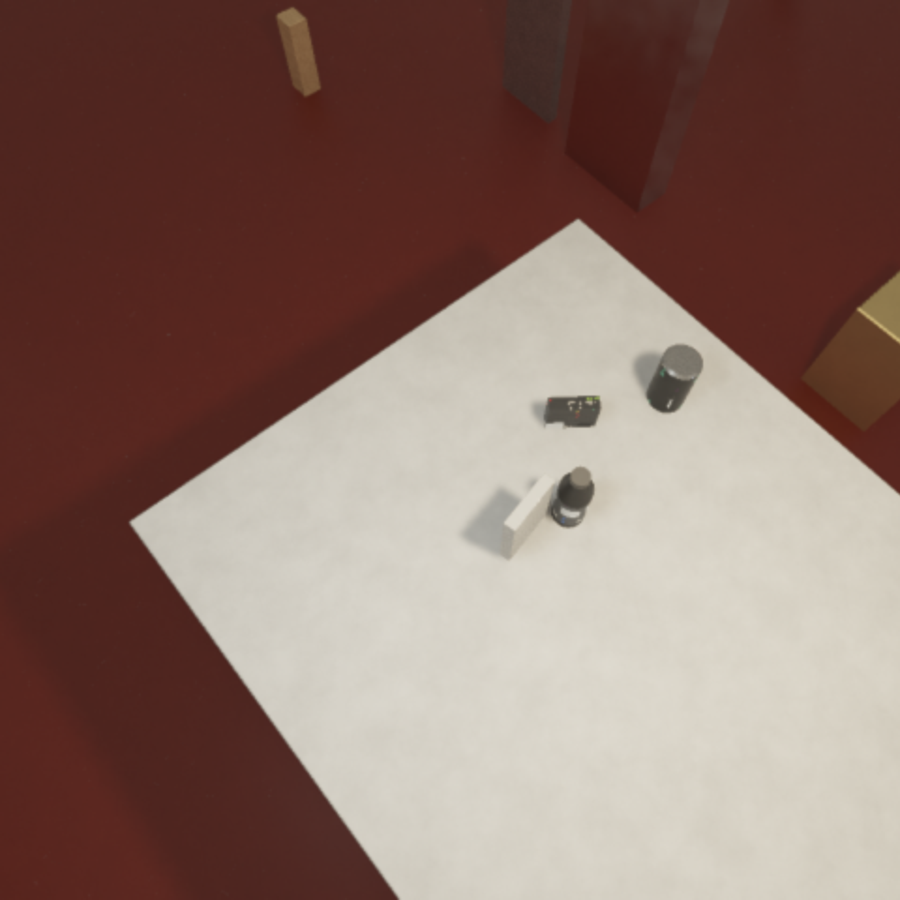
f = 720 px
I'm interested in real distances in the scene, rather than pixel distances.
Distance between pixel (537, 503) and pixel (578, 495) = 7.1 cm
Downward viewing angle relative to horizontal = 65°
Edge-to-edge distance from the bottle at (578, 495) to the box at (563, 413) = 12.4 cm
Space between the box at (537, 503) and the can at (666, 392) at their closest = 27.5 cm
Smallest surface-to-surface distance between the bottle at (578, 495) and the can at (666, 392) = 21.8 cm
